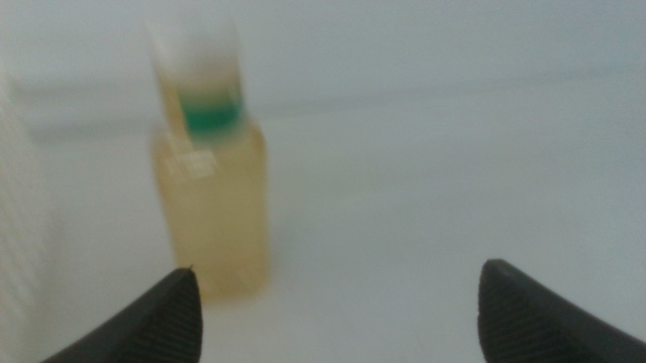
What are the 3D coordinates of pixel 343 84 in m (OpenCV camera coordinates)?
(0.018, -0.113, 0.515)

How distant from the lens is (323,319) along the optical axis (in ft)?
1.055

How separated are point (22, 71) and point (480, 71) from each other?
1.593 feet

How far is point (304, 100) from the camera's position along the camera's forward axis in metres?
0.516

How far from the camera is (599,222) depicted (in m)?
0.408

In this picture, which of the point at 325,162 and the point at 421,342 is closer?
the point at 421,342

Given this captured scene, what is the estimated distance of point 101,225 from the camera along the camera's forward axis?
0.378 m

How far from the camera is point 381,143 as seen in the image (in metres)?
0.478

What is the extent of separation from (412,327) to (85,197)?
0.297 m

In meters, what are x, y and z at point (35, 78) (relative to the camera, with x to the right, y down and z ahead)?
(-0.268, -0.097, 0.420)

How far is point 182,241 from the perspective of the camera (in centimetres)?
27.3

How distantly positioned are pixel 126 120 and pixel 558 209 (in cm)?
43.1

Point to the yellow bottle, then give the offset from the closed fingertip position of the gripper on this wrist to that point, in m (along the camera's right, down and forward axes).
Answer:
[211,192], offset (-0.066, -0.024, 0.126)

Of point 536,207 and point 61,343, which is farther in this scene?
point 536,207

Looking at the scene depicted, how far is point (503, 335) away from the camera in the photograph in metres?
0.104

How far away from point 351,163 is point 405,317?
0.566 ft

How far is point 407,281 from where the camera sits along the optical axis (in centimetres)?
34.9
